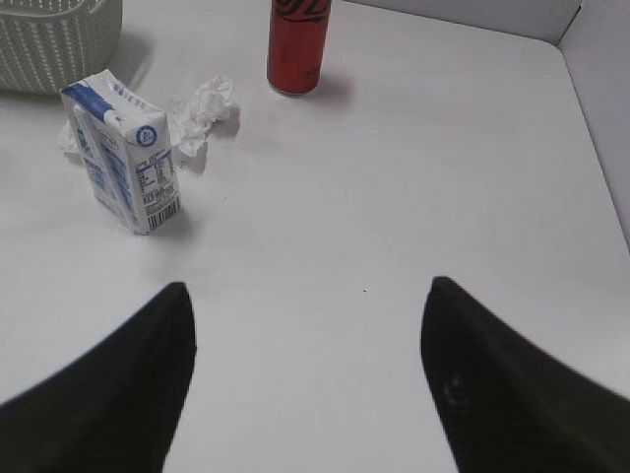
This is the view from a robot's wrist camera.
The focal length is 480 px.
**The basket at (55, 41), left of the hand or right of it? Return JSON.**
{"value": "left"}

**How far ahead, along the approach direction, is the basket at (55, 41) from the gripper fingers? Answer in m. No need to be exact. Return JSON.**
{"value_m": 0.31}

